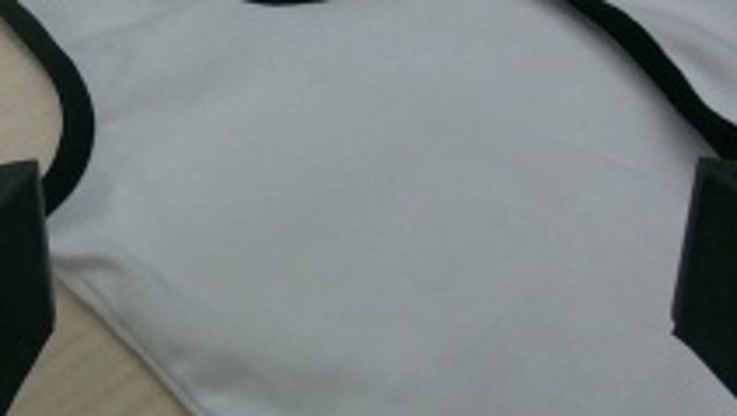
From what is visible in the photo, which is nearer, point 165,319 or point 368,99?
point 165,319

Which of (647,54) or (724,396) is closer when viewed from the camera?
(724,396)

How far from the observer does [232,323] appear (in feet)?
0.61

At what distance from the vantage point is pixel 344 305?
18.6cm

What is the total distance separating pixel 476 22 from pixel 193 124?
97mm

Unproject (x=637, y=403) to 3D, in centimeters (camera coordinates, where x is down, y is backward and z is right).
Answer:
(4.1, -16.8, 5.6)

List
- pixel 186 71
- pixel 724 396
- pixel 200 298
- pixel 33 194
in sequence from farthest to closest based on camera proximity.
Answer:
pixel 186 71 > pixel 200 298 > pixel 724 396 > pixel 33 194

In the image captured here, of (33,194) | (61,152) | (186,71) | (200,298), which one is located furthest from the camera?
(186,71)

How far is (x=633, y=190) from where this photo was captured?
202 mm

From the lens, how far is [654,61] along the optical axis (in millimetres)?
223

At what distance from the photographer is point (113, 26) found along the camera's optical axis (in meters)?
0.26

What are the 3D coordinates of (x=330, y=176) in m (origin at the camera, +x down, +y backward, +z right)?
(-0.009, -0.211, -0.011)

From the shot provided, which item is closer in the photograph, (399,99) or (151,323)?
(151,323)

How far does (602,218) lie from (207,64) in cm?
13.0

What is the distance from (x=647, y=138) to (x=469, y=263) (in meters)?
0.06

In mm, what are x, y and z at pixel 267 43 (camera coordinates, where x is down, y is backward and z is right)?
(-55, -247, -34)

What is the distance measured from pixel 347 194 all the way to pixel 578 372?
0.239 feet

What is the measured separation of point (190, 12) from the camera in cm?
25.9

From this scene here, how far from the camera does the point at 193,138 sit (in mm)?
224

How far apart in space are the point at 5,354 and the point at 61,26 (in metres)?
0.21

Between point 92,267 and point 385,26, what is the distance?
0.12 m

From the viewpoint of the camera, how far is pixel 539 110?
0.22m

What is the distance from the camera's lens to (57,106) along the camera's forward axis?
0.776 ft
